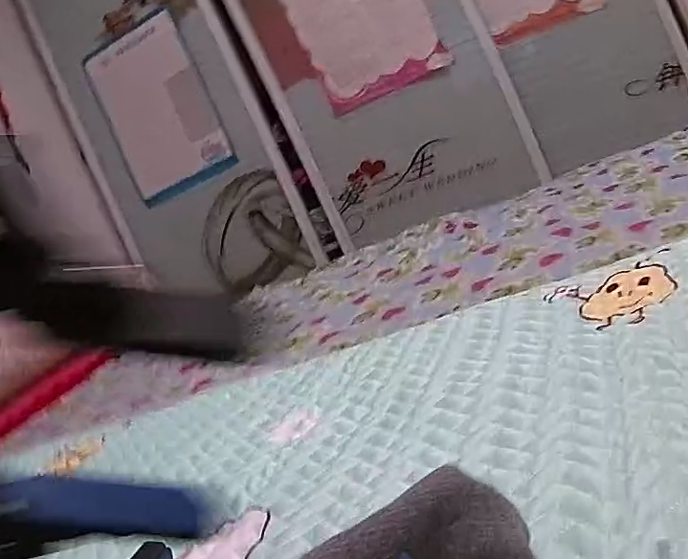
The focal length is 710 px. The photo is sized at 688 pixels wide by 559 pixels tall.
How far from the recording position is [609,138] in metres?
2.045

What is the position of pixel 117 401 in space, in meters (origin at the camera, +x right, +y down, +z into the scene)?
(-0.334, 0.175, 1.008)

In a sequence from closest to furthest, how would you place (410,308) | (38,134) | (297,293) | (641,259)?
(641,259) < (410,308) < (297,293) < (38,134)

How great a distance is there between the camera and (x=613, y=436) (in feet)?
0.990

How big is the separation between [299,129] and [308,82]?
0.160 meters

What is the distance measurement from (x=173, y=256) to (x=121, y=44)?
0.824 m

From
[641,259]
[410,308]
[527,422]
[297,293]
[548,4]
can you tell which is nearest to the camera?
[527,422]

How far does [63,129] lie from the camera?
2.579 meters

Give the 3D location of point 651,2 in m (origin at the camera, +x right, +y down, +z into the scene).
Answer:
(0.918, -0.857, 1.898)

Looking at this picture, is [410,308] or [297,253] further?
[297,253]

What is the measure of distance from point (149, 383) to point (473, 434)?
761 millimetres

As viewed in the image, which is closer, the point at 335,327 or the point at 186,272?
the point at 335,327

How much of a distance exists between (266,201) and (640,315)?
207.9 cm

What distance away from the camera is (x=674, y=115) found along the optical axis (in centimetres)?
196.6

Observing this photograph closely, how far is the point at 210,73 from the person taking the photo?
2369 mm

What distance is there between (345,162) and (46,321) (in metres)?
2.193

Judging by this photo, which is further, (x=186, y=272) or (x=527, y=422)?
(x=186, y=272)

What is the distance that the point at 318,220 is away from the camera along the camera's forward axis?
240.3 centimetres

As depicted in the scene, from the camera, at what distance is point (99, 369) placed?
4.757 ft

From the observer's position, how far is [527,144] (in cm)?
211.9

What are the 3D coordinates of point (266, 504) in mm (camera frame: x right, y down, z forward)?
(-44, 129, 394)

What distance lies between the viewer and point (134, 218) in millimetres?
2626

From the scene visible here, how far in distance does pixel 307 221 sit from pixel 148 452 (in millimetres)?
1827
